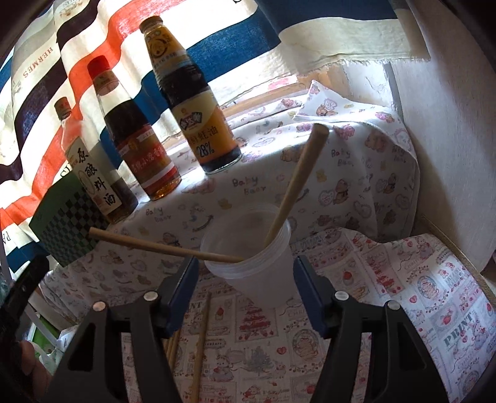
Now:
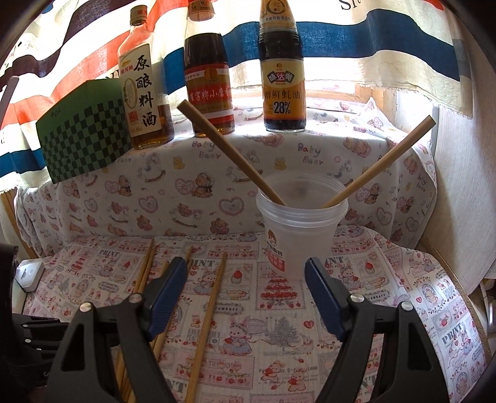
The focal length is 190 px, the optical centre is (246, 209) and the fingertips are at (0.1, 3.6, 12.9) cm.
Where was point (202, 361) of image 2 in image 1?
[199, 388]
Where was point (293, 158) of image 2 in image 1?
[234, 194]
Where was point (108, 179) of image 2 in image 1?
[102, 254]
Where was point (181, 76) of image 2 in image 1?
[117, 152]
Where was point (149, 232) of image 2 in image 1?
[151, 285]
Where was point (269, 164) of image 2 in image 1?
[215, 208]
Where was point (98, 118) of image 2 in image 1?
[71, 214]
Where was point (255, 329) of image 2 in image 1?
[235, 359]
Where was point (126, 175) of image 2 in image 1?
[112, 249]
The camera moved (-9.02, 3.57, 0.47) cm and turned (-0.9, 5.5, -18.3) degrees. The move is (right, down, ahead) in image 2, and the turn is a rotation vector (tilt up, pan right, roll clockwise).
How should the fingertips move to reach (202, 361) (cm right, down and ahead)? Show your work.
Same point in image 1: (199, 388)
Lens distortion: too large to triangulate
Estimated depth ≈ 13.2 cm
Right of the camera ≈ -4.1 cm
Down from the camera ≈ 14.2 cm
Offset = (right, down, depth) − fingertips = (-4.1, 14.2, 13.2) − (0.1, 3.6, 12.9) = (-4.2, 10.6, 0.3) cm
Is that point where the fingertips would close? no
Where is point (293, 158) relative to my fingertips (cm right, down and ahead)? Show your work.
Same point in image 1: (234, 194)
Lens distortion: small
Without the rotation = (234, 194) rotated by (0.9, -5.5, 18.3) degrees = (222, 185)
Parallax in x = 222 − 293 = -71 px
Pixels from centre = 222 − 246 = -24 px
Depth = (focal length × move right − pixels from centre × move ahead) / parallax = (190 × (-9.02) − (-24) × 0.47) / (-71) = (-1713.8 − (-11.28)) / (-71) = -1702.52 / (-71) = 24.0 cm
Right of the camera ≈ 6.2 cm
Down from the camera ≈ -6.7 cm
Offset = (right, down, depth) − fingertips = (6.2, -6.7, 24.0) − (0.1, 3.6, 12.9) = (6.1, -10.3, 11.1) cm
Is that point where the fingertips would close? no
